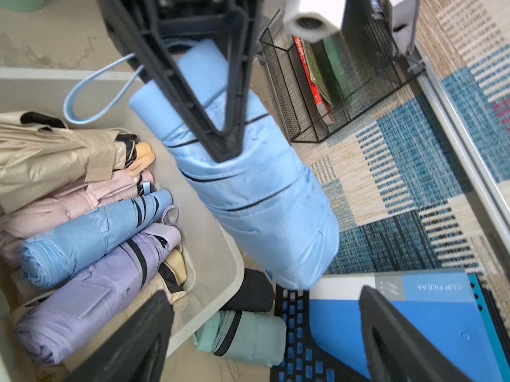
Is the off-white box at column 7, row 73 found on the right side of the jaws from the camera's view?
No.
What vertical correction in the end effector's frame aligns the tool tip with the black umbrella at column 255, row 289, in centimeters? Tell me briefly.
It's 28.4 cm down in the gripper's frame.
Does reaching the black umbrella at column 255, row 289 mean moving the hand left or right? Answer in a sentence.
Horizontally, the black umbrella at column 255, row 289 is offset from the gripper to the left.
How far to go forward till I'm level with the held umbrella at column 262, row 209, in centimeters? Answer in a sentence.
The gripper's remaining advance to be level with the held umbrella at column 262, row 209 is 5.6 cm.
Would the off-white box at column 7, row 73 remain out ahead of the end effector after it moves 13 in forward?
No.
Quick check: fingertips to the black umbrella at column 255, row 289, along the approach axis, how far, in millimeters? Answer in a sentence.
Ignoring sideways offset, the black umbrella at column 255, row 289 is ahead of the fingertips along the tool axis by 231 mm.
